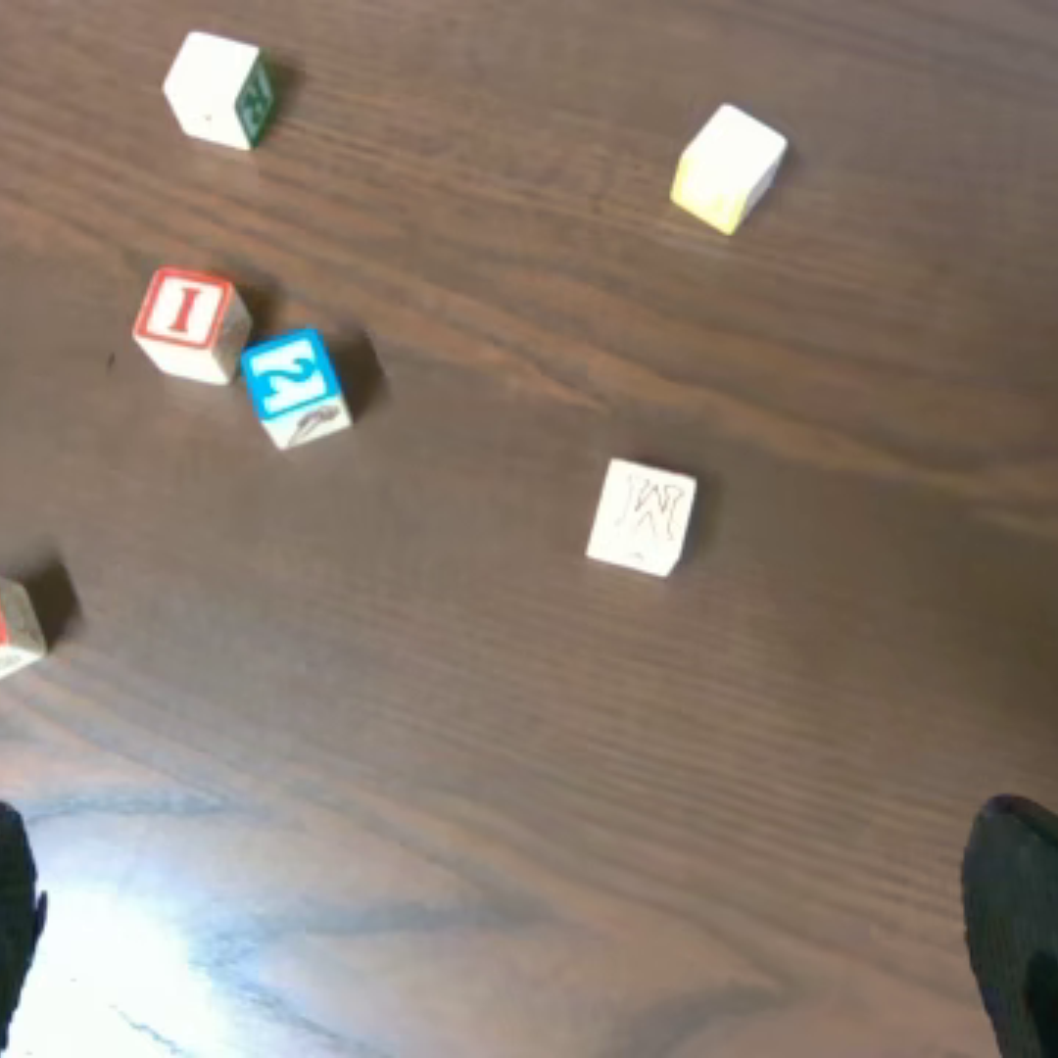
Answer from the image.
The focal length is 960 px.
From the image, the width of the pale block near (642, 527) is estimated at 3 cm.
